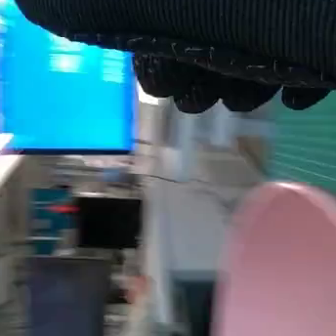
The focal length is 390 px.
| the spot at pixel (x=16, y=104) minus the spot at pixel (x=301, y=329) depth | 19 inches |
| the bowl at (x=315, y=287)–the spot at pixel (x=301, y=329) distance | 1 inch |
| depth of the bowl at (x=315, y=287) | 7 inches |
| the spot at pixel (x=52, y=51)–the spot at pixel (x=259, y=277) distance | 24 inches |
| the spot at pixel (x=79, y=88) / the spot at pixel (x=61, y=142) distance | 4 inches |
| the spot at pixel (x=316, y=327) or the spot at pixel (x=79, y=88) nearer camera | the spot at pixel (x=316, y=327) |
